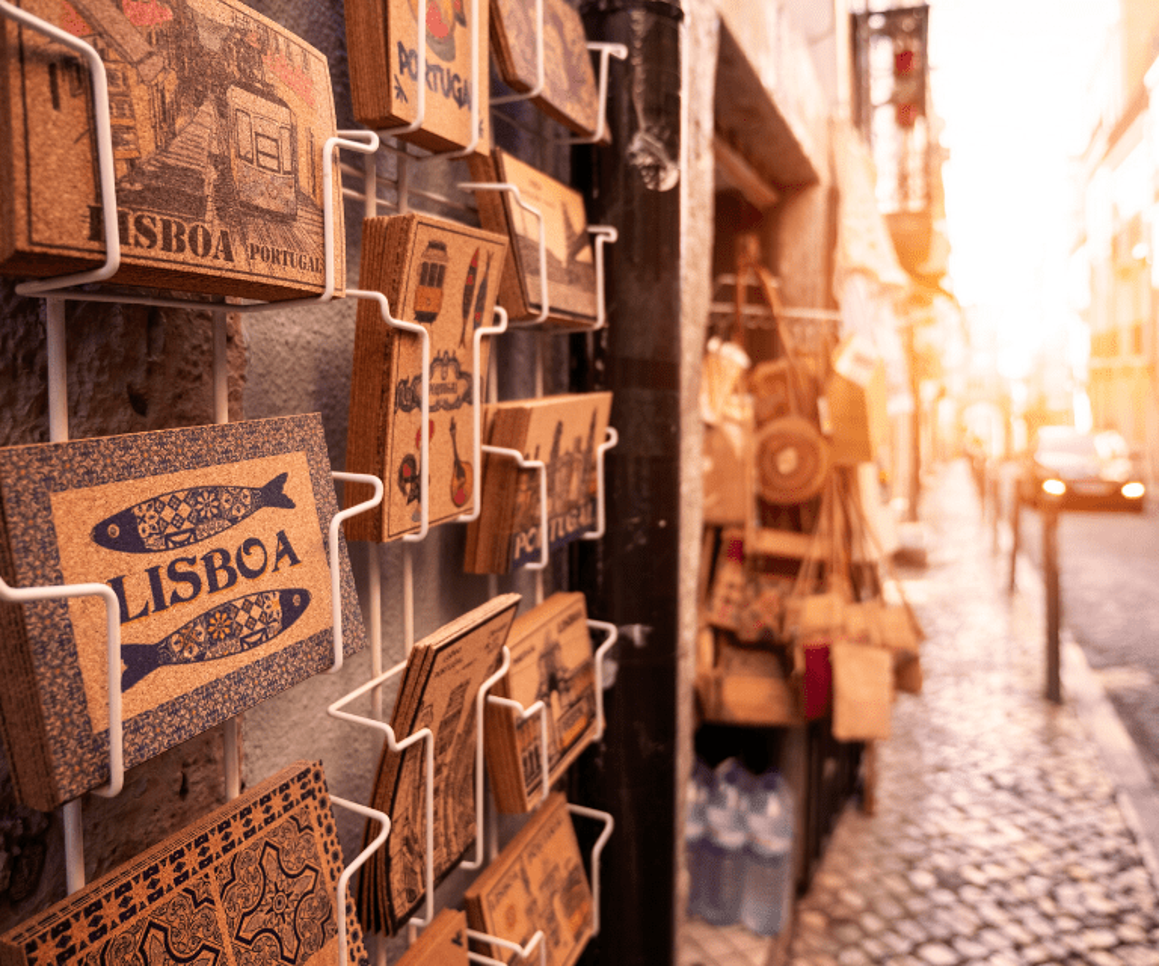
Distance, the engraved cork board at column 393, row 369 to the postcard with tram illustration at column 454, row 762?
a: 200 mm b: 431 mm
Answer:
a
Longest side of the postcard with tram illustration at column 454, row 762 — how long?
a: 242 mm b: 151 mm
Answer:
b
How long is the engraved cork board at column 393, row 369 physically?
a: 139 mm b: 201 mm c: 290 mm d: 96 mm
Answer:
a
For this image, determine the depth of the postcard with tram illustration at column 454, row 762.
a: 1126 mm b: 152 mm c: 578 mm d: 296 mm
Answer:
c
